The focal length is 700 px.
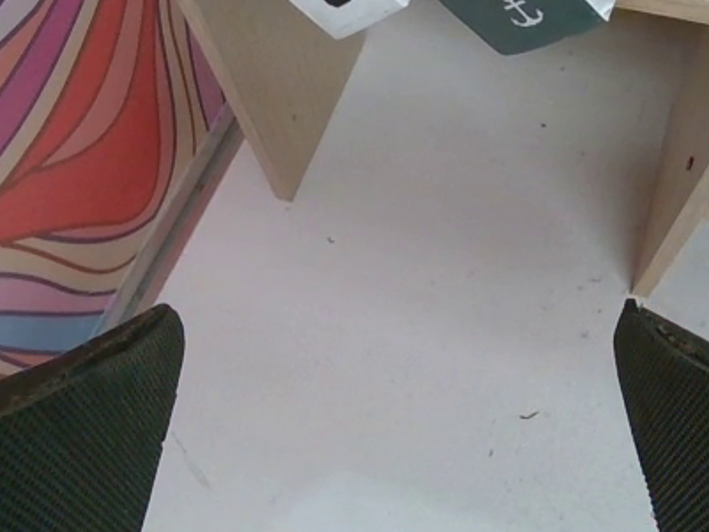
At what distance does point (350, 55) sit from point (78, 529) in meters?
0.466

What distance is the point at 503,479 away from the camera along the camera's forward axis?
403 millimetres

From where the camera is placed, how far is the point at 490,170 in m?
0.485

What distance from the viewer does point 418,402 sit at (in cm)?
42.9

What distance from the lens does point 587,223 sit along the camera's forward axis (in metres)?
0.458

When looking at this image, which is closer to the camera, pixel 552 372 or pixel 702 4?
pixel 702 4

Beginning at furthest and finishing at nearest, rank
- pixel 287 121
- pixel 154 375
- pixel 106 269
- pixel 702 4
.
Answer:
pixel 106 269, pixel 287 121, pixel 702 4, pixel 154 375

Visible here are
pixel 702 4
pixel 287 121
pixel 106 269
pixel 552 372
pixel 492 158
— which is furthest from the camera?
pixel 106 269

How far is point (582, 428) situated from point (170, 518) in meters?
0.250

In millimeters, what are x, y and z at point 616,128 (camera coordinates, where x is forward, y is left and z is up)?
(483, -188, 99)

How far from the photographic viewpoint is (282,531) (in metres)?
0.411

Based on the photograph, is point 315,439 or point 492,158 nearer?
point 315,439

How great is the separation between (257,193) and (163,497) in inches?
8.27

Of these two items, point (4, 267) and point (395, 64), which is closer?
point (4, 267)

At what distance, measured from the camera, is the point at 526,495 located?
398mm

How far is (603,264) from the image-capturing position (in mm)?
445

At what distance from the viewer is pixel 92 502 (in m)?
0.111

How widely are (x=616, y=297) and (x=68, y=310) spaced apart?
374mm

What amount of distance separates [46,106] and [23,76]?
26mm

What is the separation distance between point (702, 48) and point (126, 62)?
0.368 m

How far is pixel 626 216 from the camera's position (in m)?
0.455

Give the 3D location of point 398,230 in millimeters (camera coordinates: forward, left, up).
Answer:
(477, -31, 25)

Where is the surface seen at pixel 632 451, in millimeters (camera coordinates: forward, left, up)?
(398, -162, -108)
